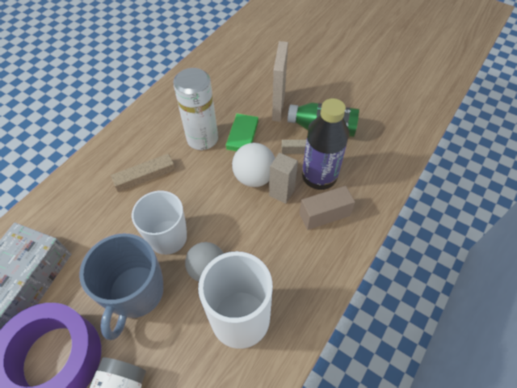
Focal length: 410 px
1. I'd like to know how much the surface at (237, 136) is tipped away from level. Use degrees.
0
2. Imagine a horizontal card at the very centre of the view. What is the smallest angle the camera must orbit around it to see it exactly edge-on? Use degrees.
57
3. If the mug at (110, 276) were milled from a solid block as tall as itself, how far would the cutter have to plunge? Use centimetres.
8
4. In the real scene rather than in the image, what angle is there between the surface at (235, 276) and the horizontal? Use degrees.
90
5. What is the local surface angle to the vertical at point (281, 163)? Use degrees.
90
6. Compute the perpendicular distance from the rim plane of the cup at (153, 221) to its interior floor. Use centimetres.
7
